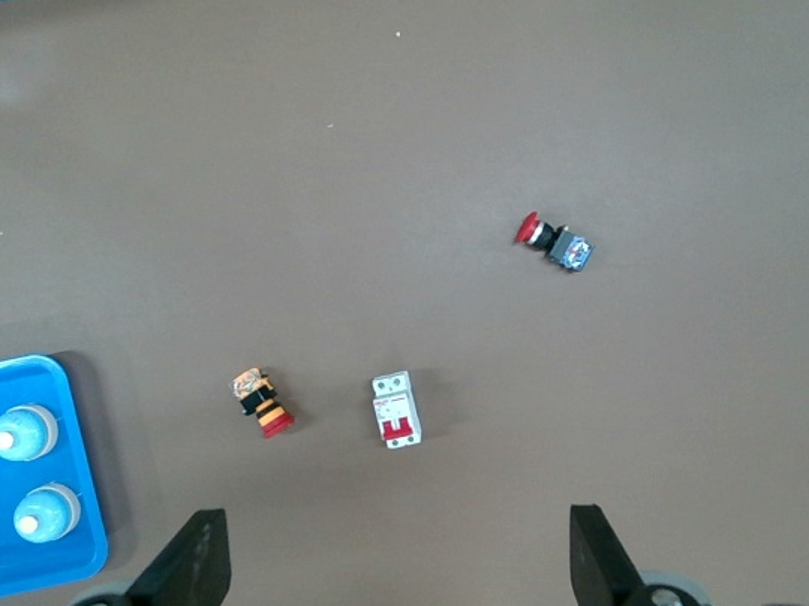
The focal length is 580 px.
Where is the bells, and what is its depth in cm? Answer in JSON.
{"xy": [24, 431], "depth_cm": 64.0}
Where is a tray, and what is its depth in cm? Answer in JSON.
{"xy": [87, 543], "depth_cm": 67.5}
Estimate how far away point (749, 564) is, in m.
0.663
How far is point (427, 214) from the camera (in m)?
0.657
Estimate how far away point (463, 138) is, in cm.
65.2
